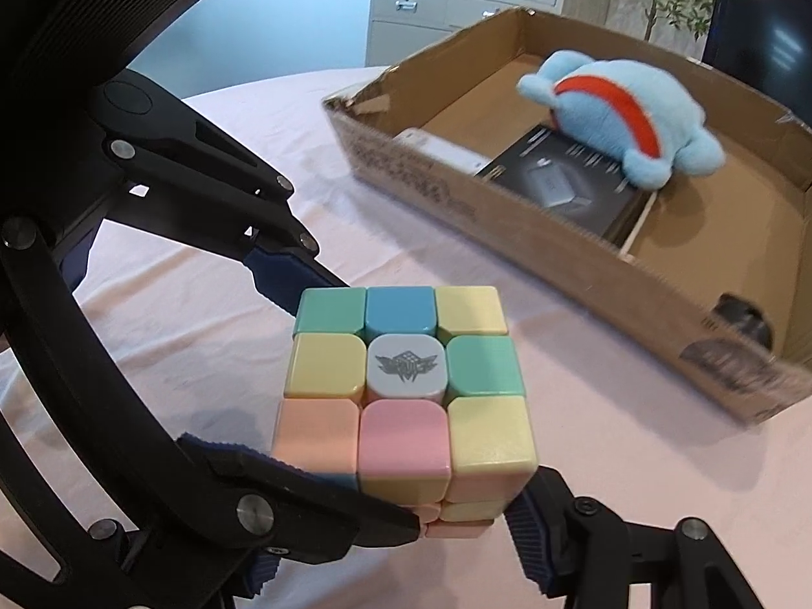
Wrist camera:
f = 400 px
Prompt: Someone says the blue plush toy is nearer to the camera than the pastel puzzle cube at (404, 404). Are they right? Format: JSON
Response: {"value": "no"}

Prompt: If the image were mistakenly rotated 180 degrees, which side of centre would the blue plush toy land on, left or right? Format: JSON
Response: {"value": "left"}

Prompt: If this image were projected onto a see-through screen, is the cardboard box at (673, 270) on the right or left for viewers behind the screen? Format: JSON
Response: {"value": "left"}

Prompt: An arrow drawn on the photo from the pastel puzzle cube at (404, 404) to the blue plush toy points which way horizontally, left or right? Format: JSON
Response: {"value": "right"}

Prompt: If the gripper traveled in a straight line from the camera to each object, which trip would be shorter, the blue plush toy or the pastel puzzle cube at (404, 404)? Format: JSON
Response: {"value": "the pastel puzzle cube"}

